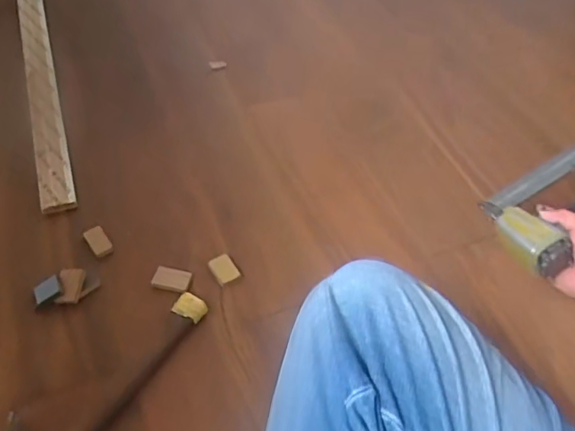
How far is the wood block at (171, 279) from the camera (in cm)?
73.9
